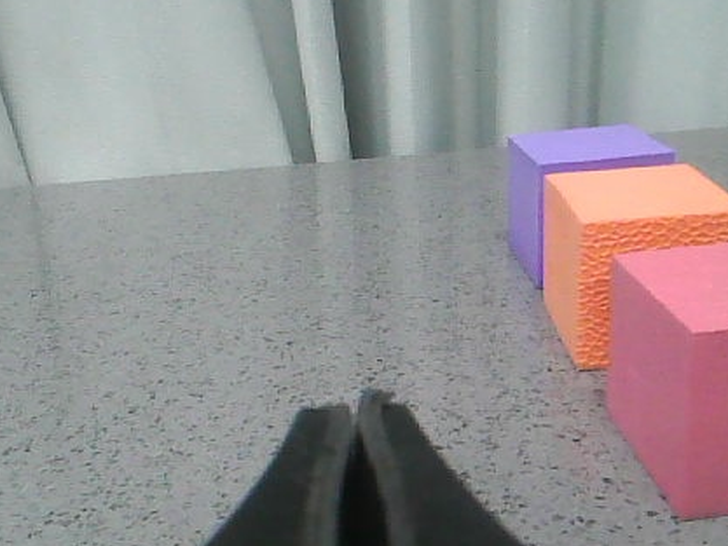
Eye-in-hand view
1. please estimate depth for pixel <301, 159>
26.3 in or so.
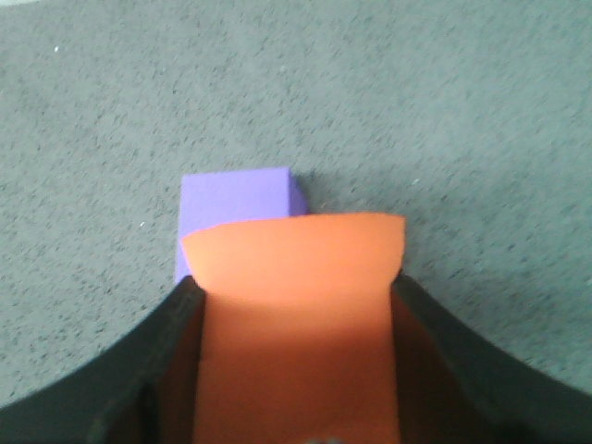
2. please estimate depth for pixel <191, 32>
14.4 in or so.
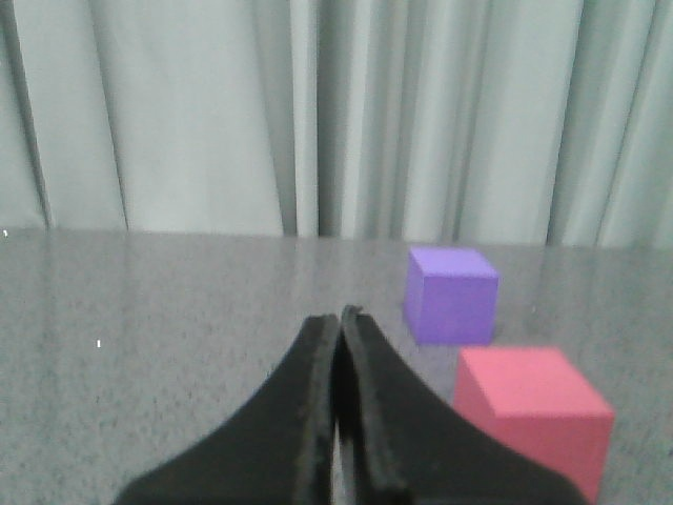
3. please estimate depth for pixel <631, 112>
25.9 in or so.
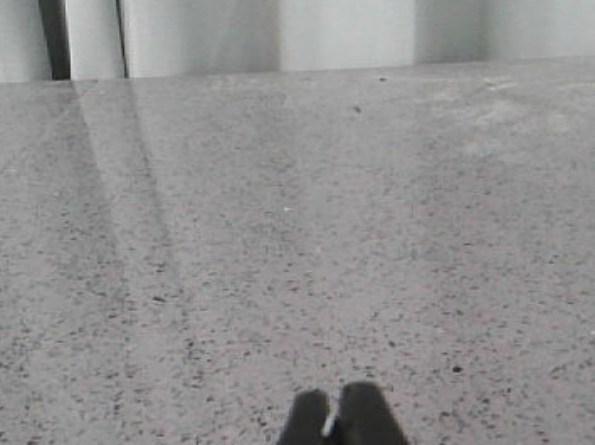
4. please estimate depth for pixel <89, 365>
11.7 in or so.
